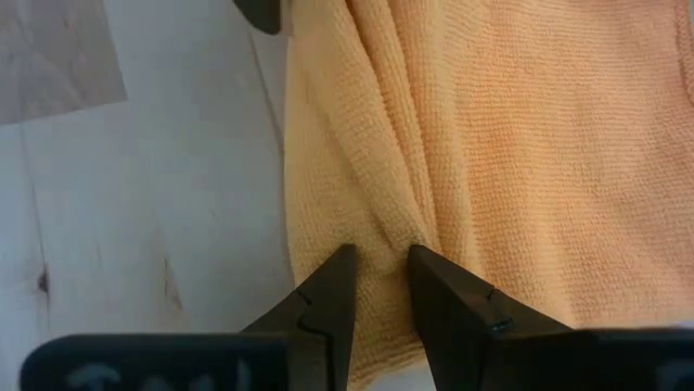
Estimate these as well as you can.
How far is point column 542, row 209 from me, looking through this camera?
From the look of it, point column 542, row 209 is 12.0 centimeters from the camera.
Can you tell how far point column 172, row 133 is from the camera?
Point column 172, row 133 appears at a camera distance of 10.6 centimeters.
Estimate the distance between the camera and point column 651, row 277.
The distance between the lens and point column 651, row 277 is 12.4 centimeters.
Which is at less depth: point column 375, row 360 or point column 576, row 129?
Of point column 576, row 129 and point column 375, row 360, the one nearer the lens is point column 375, row 360.
